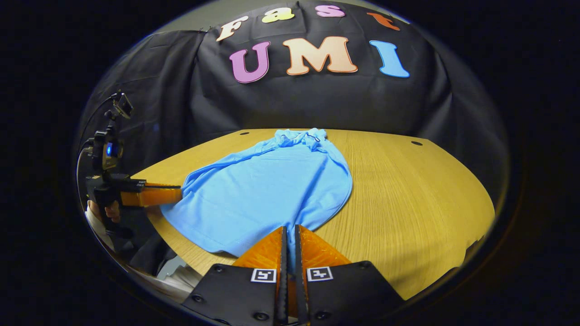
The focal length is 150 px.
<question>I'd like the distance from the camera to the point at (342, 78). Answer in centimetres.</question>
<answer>Depth: 53 cm.</answer>
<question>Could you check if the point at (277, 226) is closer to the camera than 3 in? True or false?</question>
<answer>False.</answer>
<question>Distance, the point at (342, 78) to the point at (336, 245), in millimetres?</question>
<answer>Just about 727 mm.</answer>
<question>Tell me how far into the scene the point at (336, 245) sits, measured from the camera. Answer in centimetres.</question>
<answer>Roughly 13 cm from the viewpoint.</answer>
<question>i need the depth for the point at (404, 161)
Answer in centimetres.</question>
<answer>About 29 cm.</answer>
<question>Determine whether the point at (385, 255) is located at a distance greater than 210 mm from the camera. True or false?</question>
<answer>False.</answer>
